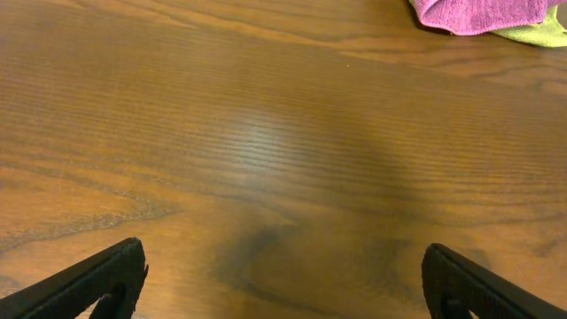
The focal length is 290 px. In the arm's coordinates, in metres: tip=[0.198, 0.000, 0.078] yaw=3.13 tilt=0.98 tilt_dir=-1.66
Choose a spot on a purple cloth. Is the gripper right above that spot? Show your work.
Purple cloth: at (467, 17)
Going straight down, the gripper lands at: (262, 294)
Error right in the image ≈ 0.217 m
Error up in the image ≈ 0.287 m
Image right, in the arm's axes = (cos(yaw), sin(yaw)) = (cos(3.13), sin(3.13)) = (-1.000, 0.012)
Image up, in the arm's axes = (-sin(yaw), cos(yaw)) = (-0.012, -1.000)
Move = error right · image right + error up · image up = 0.217 · (-1.000, 0.012) + 0.287 · (-0.012, -1.000) = (-0.220, -0.284) m
New position = tip + move = (0.198, 0.000) + (-0.220, -0.284) = (-0.022, -0.284) m
Distance to move = √((-0.220)² + (-0.284)²) = 0.359 m
Lined up (within 0.02 m)? 0.359 ≥ 0.02, so no
